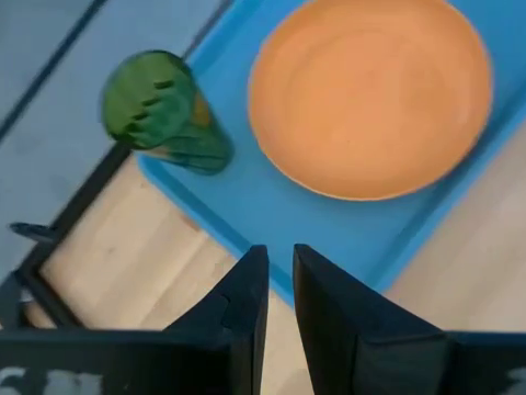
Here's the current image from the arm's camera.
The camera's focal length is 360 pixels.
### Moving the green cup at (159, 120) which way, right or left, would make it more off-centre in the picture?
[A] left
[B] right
A

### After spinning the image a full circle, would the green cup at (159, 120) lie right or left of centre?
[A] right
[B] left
B

